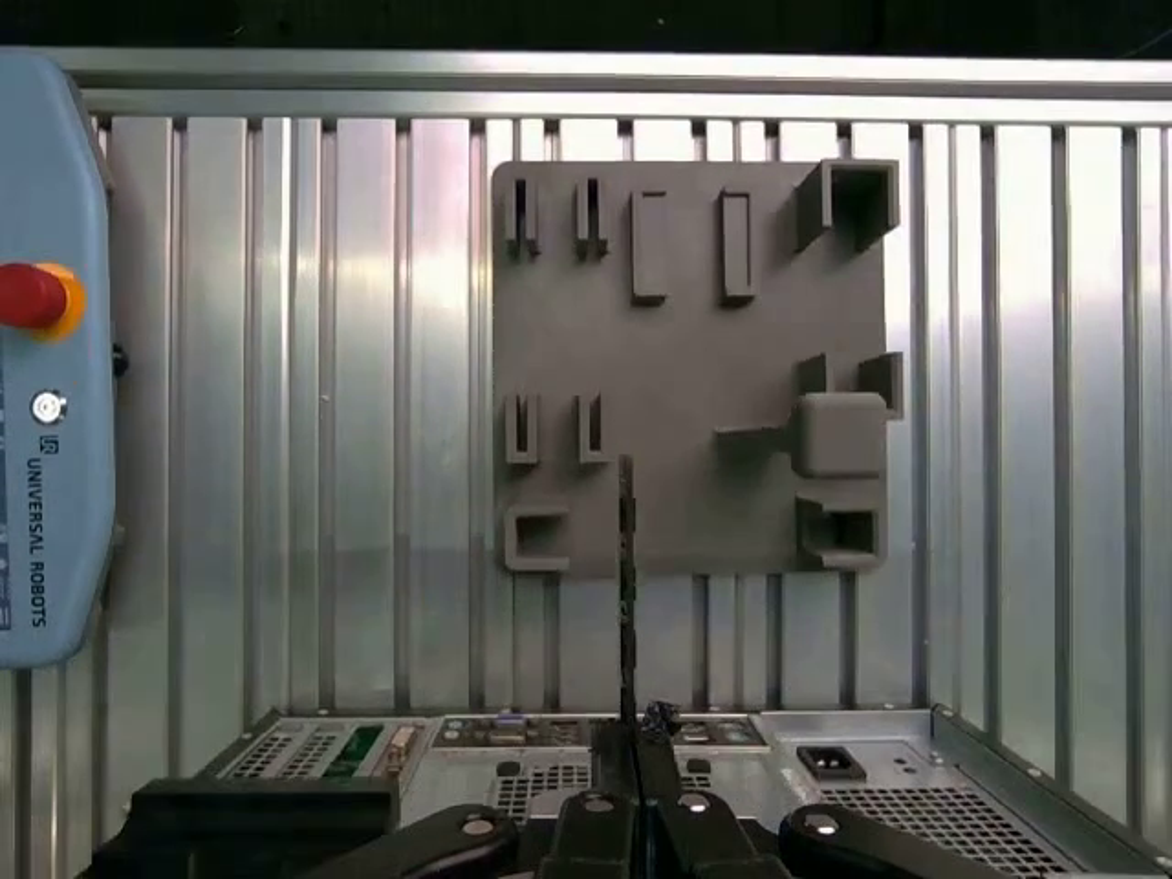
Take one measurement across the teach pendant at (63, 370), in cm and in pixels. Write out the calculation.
Real span ≈ 28.0 cm
Endpoints: (63, 72), (63, 660)
Apparent span = 660 - 72 = 588 px
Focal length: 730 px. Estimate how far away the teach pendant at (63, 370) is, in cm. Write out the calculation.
Distance = focal length · real span / apparent span = 730 · 28.0 / 588 = 34.8 cm
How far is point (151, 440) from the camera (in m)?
0.379
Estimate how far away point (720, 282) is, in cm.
38.1
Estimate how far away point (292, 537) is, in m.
0.381
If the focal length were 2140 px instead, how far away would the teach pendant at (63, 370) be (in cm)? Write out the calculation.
Distance = focal length · real span / apparent span = 2140 · 28.0 / 588 = 101.9 cm
